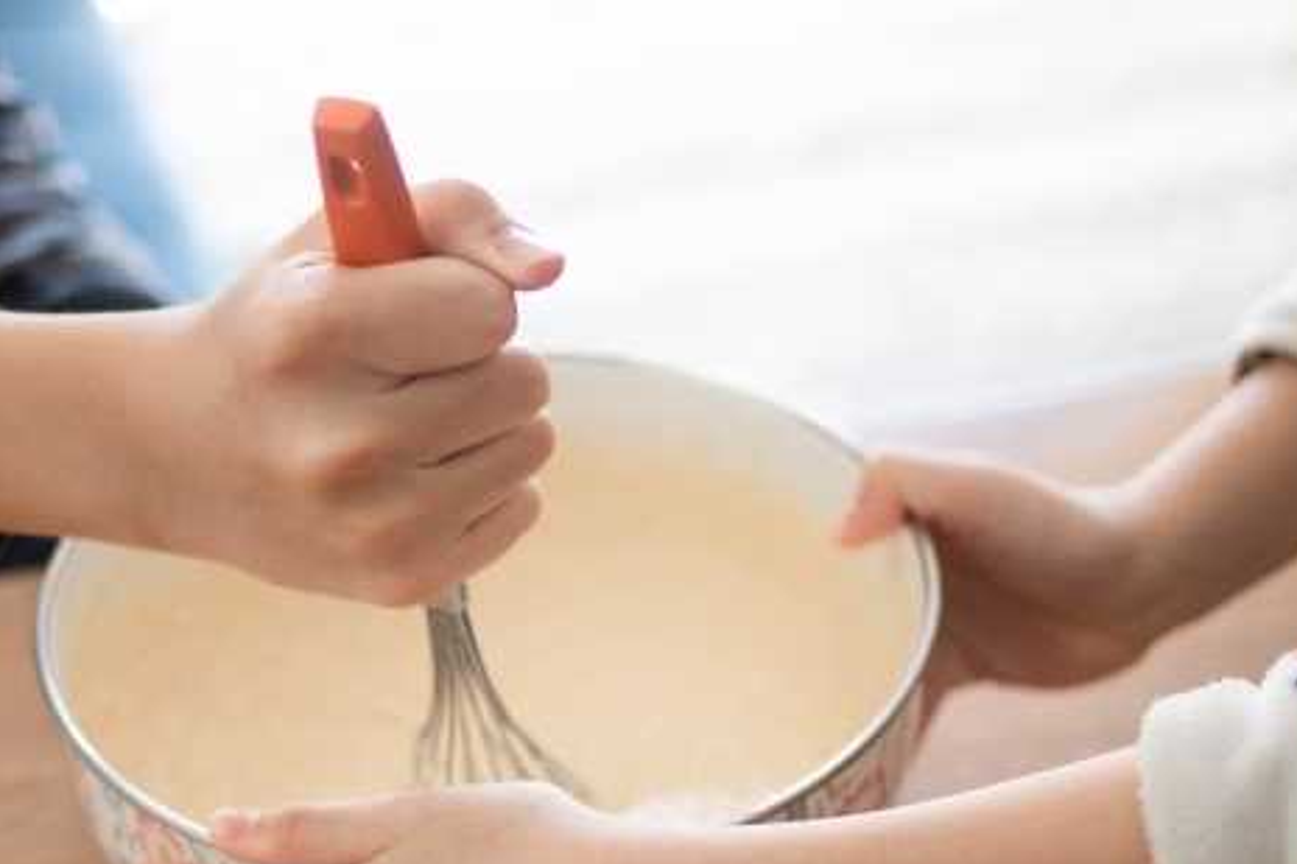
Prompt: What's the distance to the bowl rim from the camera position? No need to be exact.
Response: 61 centimeters.

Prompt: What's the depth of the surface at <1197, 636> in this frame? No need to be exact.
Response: 75 centimeters.

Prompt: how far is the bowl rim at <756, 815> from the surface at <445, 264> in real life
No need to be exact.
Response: 14 centimeters.

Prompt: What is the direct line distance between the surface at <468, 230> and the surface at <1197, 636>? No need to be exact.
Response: 27 centimeters.

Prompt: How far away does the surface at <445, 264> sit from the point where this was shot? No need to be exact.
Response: 59 centimeters.

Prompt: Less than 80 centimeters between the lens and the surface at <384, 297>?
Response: Yes.

